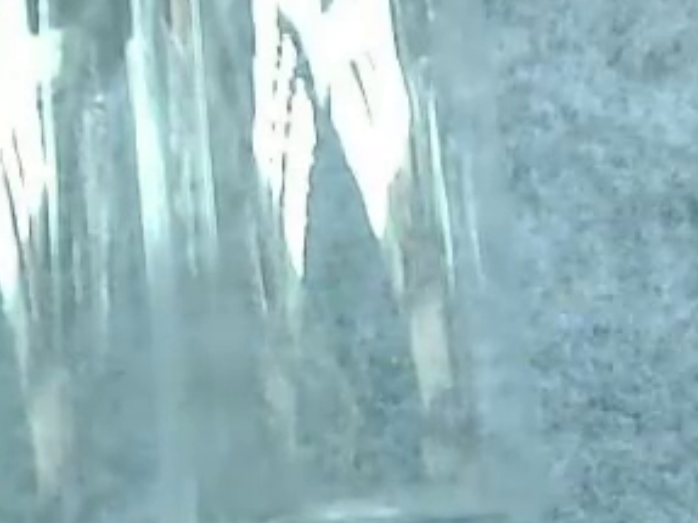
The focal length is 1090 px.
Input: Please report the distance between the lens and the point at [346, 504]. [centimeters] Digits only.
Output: 14.0
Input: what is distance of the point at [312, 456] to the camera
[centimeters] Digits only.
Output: 14.3
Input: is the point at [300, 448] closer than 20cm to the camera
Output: yep
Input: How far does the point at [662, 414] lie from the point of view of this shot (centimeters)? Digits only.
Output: 13.3
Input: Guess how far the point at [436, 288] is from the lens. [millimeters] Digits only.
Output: 144
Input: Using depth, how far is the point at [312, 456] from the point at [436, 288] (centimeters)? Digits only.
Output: 2.7
